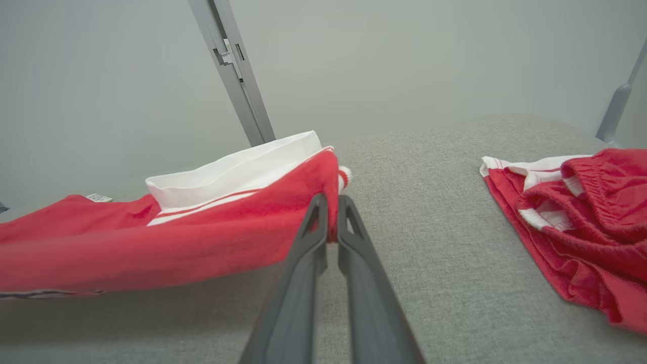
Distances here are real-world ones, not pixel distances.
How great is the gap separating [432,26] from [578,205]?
0.50 meters

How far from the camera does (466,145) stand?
300 mm

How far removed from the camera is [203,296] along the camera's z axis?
0.666 feet

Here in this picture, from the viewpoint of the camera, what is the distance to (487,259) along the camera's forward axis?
177 millimetres

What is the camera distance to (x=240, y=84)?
60.6 centimetres

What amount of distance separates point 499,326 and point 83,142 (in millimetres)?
959

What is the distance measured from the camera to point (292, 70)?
58.3 cm

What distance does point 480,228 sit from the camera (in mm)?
199

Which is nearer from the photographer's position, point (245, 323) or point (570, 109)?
point (245, 323)

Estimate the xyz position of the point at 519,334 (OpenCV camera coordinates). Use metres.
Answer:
(0.114, 0.089, 0.138)

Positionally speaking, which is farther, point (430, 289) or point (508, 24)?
point (508, 24)

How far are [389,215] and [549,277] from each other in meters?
0.12

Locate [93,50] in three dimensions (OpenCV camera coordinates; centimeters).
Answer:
(-52.0, -29.5, 53.9)

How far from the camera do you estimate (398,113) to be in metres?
0.64

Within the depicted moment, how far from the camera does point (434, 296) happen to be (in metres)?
0.16

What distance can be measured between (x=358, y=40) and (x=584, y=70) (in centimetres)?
56.0

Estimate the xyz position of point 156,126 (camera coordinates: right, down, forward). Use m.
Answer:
(-0.442, -0.143, 0.656)

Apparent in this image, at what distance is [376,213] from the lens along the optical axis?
23.2cm

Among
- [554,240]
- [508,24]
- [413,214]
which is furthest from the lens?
[508,24]

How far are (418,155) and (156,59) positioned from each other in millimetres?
615

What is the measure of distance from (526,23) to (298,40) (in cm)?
49.9

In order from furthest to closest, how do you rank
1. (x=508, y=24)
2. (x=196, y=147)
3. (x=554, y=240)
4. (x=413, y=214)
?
1. (x=196, y=147)
2. (x=508, y=24)
3. (x=413, y=214)
4. (x=554, y=240)

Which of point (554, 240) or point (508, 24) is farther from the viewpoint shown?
point (508, 24)
